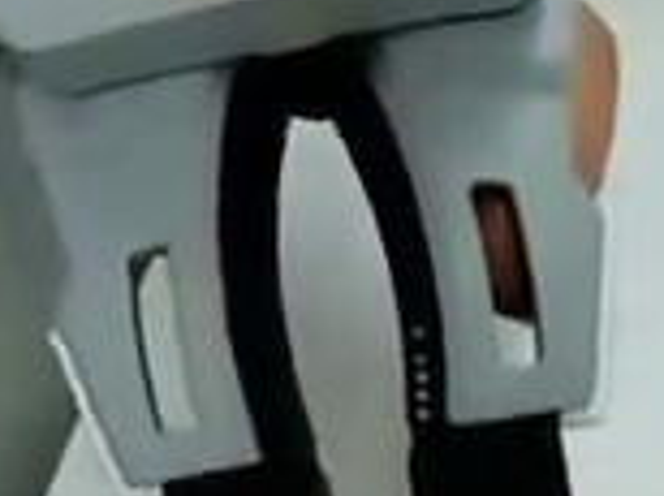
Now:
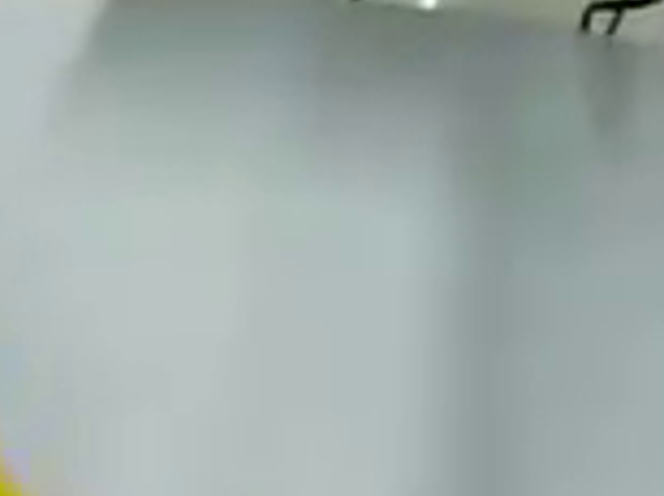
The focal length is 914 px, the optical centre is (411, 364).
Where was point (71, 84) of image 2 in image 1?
out of view
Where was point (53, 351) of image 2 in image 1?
[630, 161]
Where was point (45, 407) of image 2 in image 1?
[627, 211]
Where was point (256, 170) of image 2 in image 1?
out of view
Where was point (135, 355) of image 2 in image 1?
out of view
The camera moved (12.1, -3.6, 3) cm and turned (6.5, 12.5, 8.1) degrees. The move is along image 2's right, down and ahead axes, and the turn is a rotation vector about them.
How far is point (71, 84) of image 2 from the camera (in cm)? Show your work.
Same point in image 1: out of view, so can't triangulate
Depth by eye ~ 35.9 cm
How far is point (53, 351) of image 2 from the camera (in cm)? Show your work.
Same point in image 1: (630, 161)
Lens distortion: too large to triangulate
Depth by eye ~ 29.4 cm
